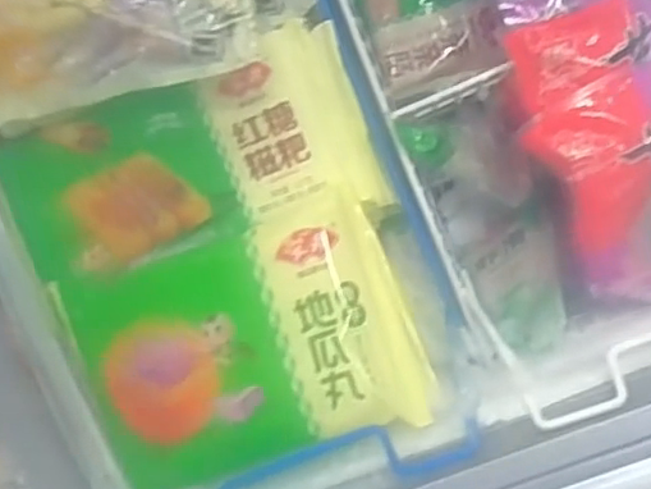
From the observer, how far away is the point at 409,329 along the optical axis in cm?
56.2

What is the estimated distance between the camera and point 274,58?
1.859ft

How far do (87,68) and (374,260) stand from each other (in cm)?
23.9

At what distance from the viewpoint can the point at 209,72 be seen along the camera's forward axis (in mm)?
526

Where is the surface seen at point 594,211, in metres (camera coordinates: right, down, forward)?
(0.194, -0.023, 0.538)

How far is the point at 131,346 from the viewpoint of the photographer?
0.536 meters

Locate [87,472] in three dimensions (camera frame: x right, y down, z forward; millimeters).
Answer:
(-161, 155, 514)

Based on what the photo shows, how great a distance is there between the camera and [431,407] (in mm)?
528

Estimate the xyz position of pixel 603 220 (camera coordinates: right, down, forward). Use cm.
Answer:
(20.2, -1.7, 54.1)

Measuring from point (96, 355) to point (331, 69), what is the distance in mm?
273

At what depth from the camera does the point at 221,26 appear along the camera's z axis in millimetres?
525

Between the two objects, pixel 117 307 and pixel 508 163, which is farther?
pixel 508 163

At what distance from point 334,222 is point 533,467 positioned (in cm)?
20.9

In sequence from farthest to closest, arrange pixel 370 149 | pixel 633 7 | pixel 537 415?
pixel 370 149
pixel 633 7
pixel 537 415

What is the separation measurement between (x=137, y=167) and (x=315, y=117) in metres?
0.141

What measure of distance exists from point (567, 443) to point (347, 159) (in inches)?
10.20

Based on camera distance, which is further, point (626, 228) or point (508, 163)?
point (508, 163)

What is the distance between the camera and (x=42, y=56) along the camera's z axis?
1.775 ft

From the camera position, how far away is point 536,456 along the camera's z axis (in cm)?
48.1

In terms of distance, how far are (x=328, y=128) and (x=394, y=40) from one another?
0.150 m

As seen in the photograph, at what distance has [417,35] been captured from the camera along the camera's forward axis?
0.676 meters

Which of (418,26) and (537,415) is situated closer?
(537,415)

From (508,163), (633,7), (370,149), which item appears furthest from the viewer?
(508,163)
